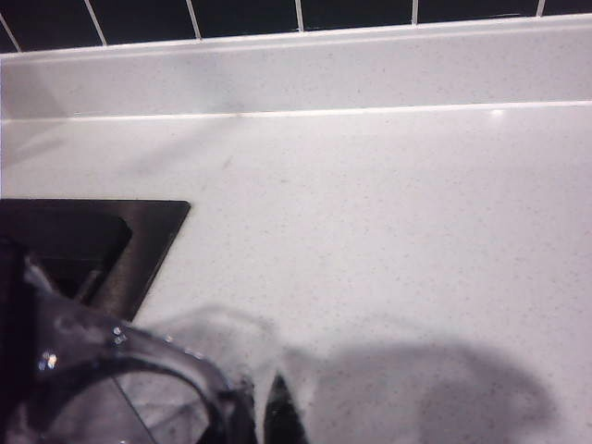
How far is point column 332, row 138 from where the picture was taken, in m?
0.298 m.

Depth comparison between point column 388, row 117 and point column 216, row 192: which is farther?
Point column 388, row 117.

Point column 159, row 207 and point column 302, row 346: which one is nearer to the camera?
Point column 302, row 346.

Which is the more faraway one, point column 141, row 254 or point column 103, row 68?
Point column 103, row 68.

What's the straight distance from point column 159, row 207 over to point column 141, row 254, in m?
0.040 m.

